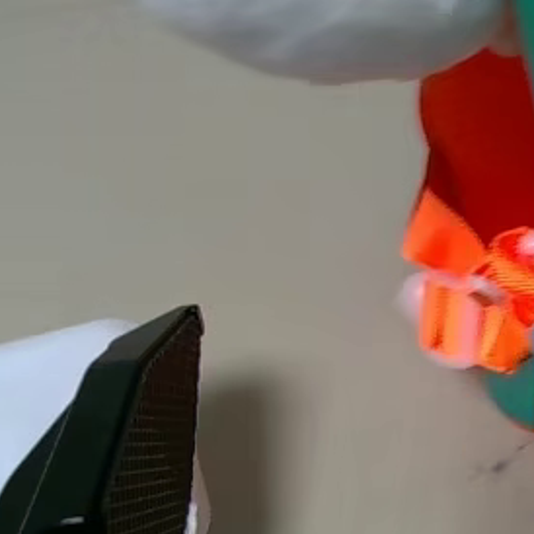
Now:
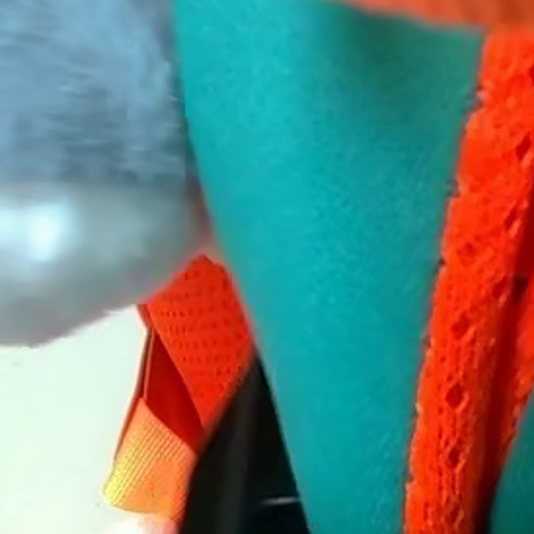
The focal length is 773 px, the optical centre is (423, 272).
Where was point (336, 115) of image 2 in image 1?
out of view
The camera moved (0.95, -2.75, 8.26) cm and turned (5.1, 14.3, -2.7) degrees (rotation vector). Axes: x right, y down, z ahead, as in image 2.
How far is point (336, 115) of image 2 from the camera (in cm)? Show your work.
Match in image 1: out of view, so can't triangulate
Depth by eye ≈ 6.1 cm
